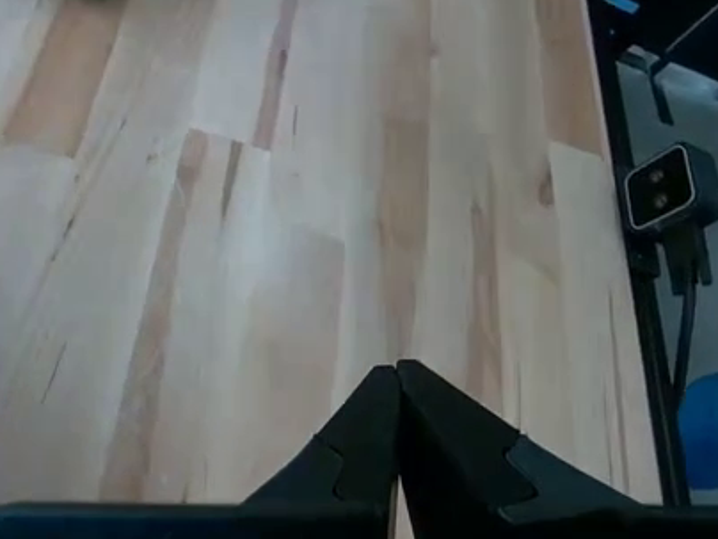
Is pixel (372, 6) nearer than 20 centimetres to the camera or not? no
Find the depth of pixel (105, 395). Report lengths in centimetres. roughly 22 centimetres
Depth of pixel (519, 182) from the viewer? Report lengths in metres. roughly 0.35 metres
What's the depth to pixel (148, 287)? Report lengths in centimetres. roughly 24 centimetres
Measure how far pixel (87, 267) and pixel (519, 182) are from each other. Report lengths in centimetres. roughly 25 centimetres
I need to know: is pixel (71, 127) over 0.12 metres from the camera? yes
